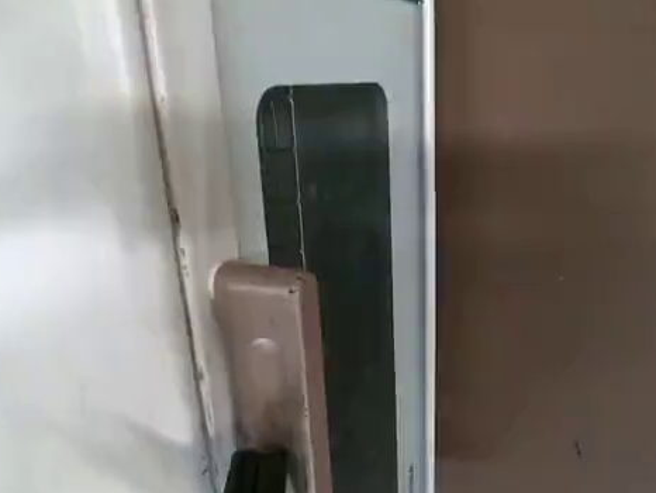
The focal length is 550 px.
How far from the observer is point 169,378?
5.68 inches

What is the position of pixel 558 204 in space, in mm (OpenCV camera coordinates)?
(111, -20, 271)

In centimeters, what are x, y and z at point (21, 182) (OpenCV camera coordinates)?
(-8.9, -1.9, 15.4)

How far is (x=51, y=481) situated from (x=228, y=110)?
158 millimetres

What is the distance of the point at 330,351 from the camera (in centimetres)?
21.2

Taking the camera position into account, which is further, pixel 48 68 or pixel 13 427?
pixel 13 427

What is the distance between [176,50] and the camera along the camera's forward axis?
0.13m

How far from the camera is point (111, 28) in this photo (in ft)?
0.40

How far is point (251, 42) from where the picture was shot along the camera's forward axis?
15.6 cm

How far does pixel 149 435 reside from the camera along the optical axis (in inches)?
6.09

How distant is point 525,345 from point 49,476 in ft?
0.78

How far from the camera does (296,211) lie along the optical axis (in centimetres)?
18.4

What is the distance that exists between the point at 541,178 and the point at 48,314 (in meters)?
0.23

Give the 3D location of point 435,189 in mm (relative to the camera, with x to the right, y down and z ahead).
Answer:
(58, -31, 304)

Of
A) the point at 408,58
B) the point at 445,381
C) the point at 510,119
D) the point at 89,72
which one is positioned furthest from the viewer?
the point at 445,381

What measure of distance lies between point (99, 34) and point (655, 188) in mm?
232

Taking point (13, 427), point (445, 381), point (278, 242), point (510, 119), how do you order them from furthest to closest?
point (445, 381) > point (510, 119) > point (13, 427) > point (278, 242)

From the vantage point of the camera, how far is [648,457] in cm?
27.6

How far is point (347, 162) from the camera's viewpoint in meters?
0.21

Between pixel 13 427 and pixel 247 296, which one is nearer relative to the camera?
pixel 247 296

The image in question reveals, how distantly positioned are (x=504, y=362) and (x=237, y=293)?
211mm

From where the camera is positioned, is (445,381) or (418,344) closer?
(418,344)
